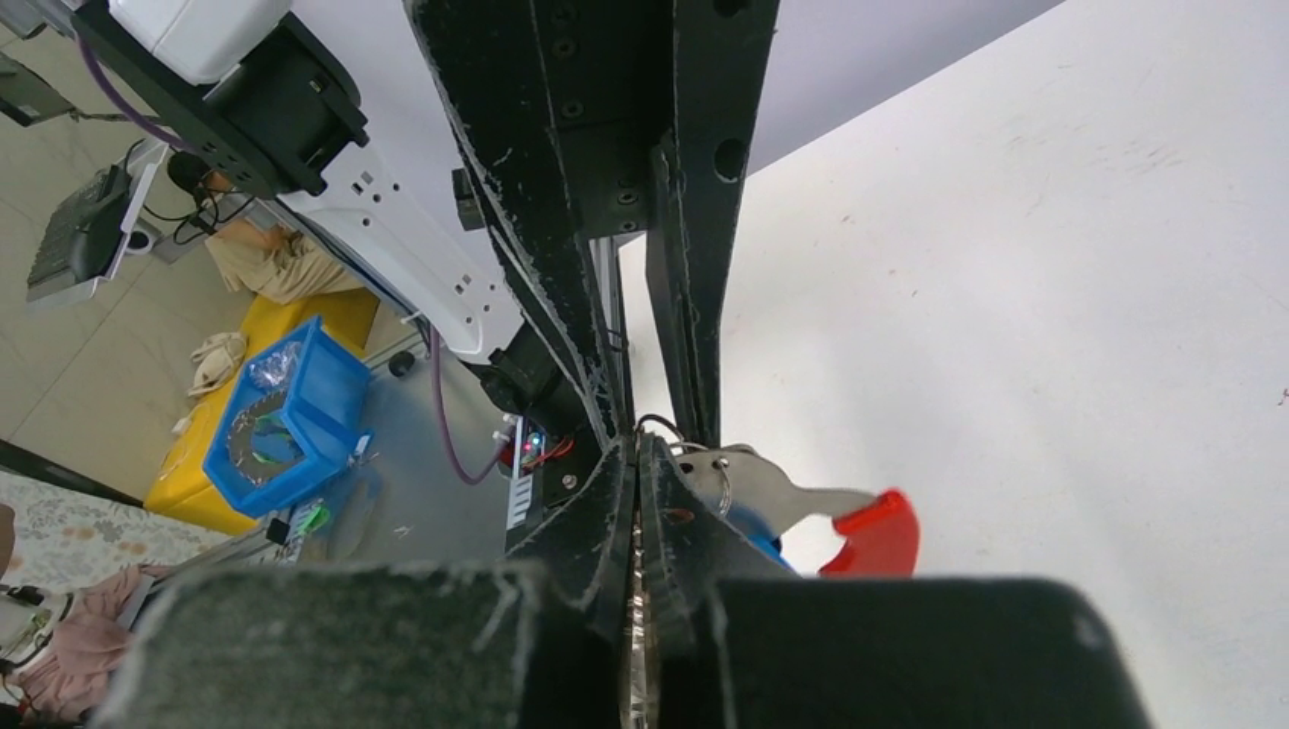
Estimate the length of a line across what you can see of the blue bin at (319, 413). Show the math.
Real size: about 24.5 cm
Edge pixels: (218, 487), (356, 357)
Apparent size = sqrt((356 - 218)^2 + (487 - 357)^2) = 190 px
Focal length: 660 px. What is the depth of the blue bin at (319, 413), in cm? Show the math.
Depth = focal length * real size / apparent size = 660 * 24.5 / 190 = 85.1 cm
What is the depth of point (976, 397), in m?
0.46
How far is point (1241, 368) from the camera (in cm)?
38.3
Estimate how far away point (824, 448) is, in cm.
50.2
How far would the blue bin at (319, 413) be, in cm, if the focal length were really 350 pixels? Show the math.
Depth = focal length * real size / apparent size = 350 * 24.5 / 190 = 45.1 cm
